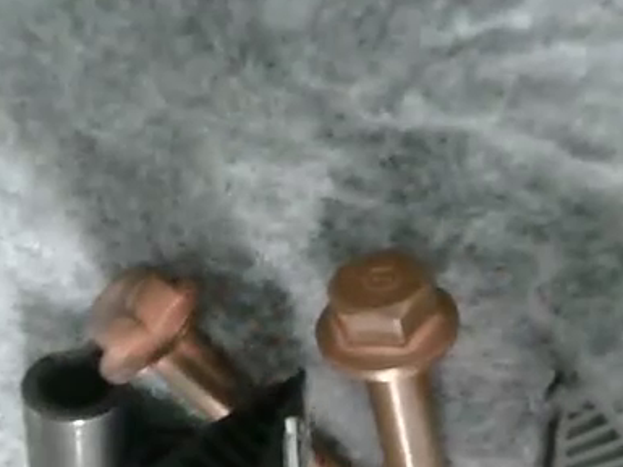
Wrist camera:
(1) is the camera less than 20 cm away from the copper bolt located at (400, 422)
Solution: Yes
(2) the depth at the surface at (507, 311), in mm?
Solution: That's 110 mm.
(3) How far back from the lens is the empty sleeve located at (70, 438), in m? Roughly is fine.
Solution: Approximately 0.13 m.
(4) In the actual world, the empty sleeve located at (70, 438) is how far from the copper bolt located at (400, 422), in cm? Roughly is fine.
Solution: Approximately 6 cm.
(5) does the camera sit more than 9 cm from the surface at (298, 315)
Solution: Yes
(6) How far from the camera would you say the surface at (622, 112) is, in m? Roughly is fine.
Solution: Approximately 0.09 m.
